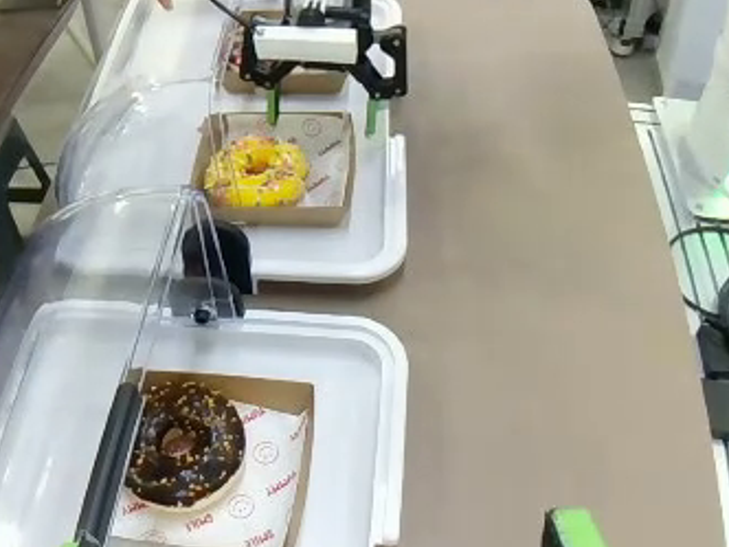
Depth-wise, which is further back, point (247, 389) or point (675, 53)?
=> Point (675, 53)
quick check: point (394, 119) or point (62, 383) closer to cam?
=> Point (62, 383)
Camera-to-point (172, 60) range? Measure in cm.
=> 84.4 cm
i need the depth for point (198, 273)
Measure in cm.
=> 57.0 cm
